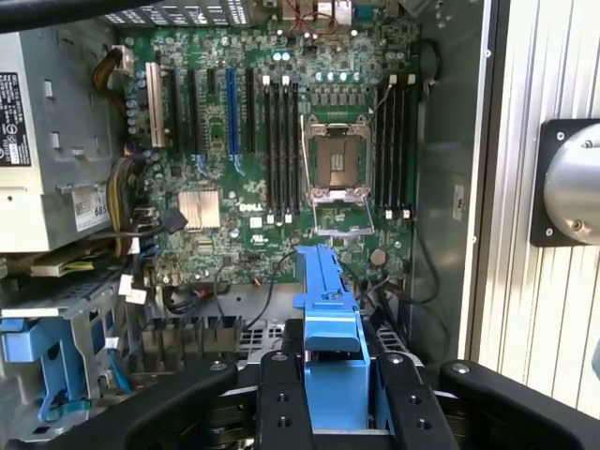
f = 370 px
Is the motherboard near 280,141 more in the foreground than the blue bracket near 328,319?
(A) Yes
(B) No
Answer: B
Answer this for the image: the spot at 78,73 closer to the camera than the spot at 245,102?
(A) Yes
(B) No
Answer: A
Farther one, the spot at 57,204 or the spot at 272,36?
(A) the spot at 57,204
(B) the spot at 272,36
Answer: B
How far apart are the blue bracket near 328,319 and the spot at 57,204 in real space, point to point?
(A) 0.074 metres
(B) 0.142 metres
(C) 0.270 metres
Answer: C
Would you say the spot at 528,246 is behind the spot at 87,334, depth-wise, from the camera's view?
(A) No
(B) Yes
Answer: B
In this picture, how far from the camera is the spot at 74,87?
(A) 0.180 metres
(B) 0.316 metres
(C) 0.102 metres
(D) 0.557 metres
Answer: B
